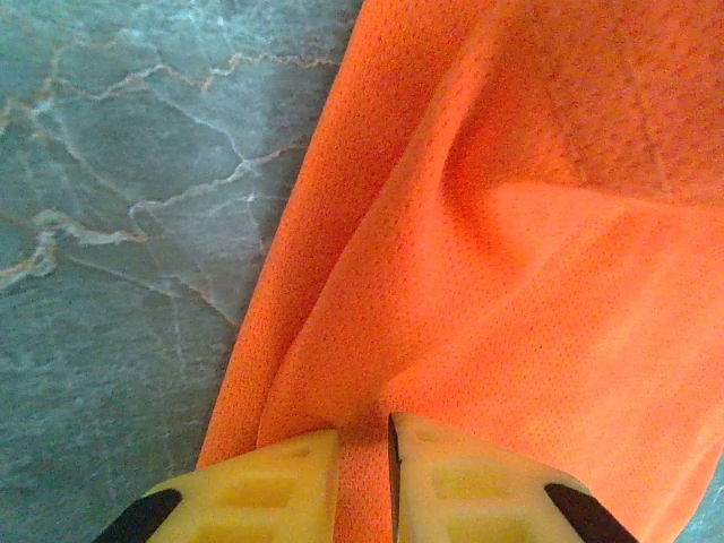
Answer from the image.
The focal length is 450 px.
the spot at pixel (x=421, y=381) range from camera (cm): 9.5
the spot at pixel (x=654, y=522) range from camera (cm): 15.1
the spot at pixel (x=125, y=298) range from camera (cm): 7.0
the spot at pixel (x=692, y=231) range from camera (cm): 11.6
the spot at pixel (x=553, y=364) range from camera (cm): 11.0
